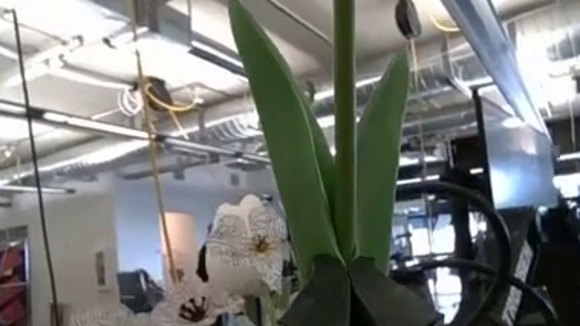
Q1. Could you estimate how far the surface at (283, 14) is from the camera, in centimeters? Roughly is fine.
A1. 377 cm.

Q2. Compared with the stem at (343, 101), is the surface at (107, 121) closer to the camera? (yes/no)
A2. No.

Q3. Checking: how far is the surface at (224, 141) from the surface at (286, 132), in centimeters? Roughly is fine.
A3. 488 cm.

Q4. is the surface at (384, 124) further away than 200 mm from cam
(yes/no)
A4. No.

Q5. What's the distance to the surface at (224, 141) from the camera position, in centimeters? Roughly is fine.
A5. 495 cm.

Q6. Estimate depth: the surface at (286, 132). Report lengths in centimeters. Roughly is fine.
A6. 12 cm.

